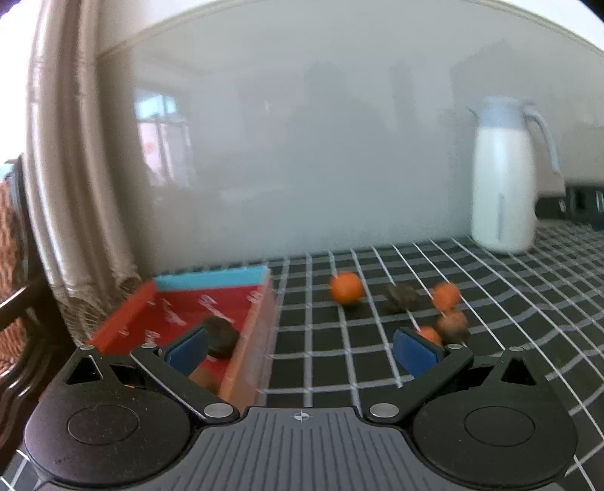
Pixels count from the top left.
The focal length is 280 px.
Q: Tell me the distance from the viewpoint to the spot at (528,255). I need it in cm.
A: 37.2 cm
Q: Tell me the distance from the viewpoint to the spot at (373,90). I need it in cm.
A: 42.6 cm
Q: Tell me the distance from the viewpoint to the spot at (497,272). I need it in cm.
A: 34.2 cm
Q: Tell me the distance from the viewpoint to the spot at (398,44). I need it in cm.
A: 38.6 cm
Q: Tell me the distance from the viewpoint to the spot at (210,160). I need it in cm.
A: 48.7 cm
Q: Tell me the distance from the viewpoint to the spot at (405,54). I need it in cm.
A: 39.3 cm
